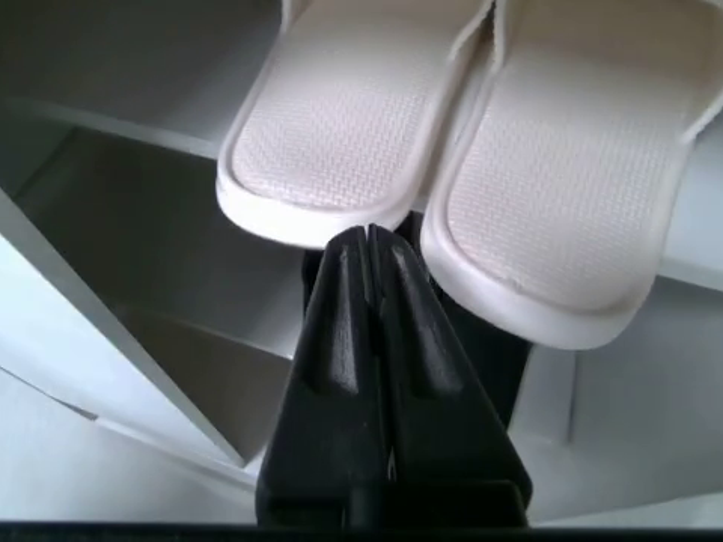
1. Estimate the camera's range to pixel <50, 410>. (in centimetres) Reply in plain English.
Pixel <50, 410> lies at roughly 78 centimetres from the camera.
2. I'd like the distance from the camera to pixel <30, 395>. (in centimetres) Reply in plain English.
Pixel <30, 395> is at a depth of 78 centimetres.
3. How far off is pixel <77, 417> from whoever took this picture, in centimetres? Reply in plain English.
Pixel <77, 417> appears at a camera distance of 77 centimetres.
4. 170 centimetres — is pixel <62, 487> closer than that to the camera? (Y/N)
Y
5. Could you estimate how far pixel <104, 505> is from the camera, in centimetres? Reply in plain English.
Looking through the camera, pixel <104, 505> is about 71 centimetres away.
6. i need the depth for pixel <86, 423>
(in centimetres) Reply in plain English.
The camera is separated from pixel <86, 423> by 76 centimetres.
7. Need depth of pixel <125, 514> from the camera. (in centimetres) Reply in plain English.
The camera is separated from pixel <125, 514> by 71 centimetres.
8. So how far is pixel <104, 505> from pixel <125, 514>, in centimetres? Reply in plain English.
Pixel <125, 514> lies at a distance from pixel <104, 505> of about 3 centimetres.
